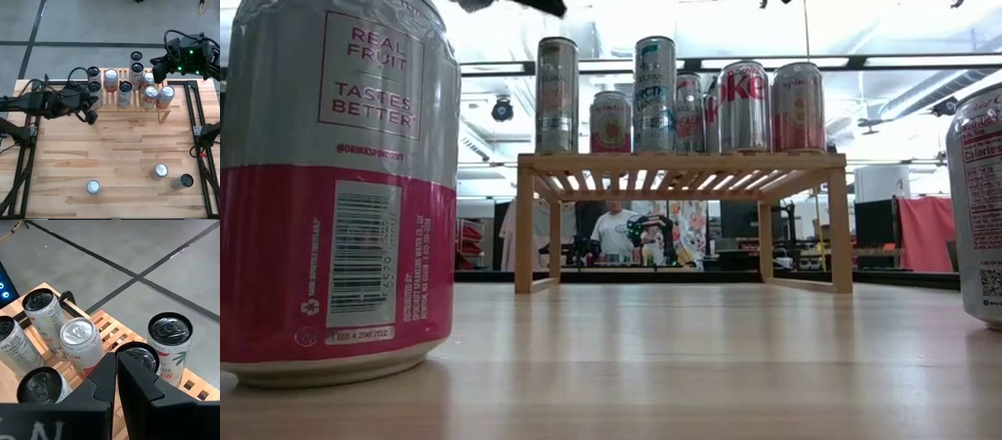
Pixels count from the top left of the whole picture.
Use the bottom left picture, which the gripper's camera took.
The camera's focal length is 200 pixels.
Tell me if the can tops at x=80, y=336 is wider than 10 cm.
No.
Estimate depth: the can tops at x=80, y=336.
It's 30.4 cm away.
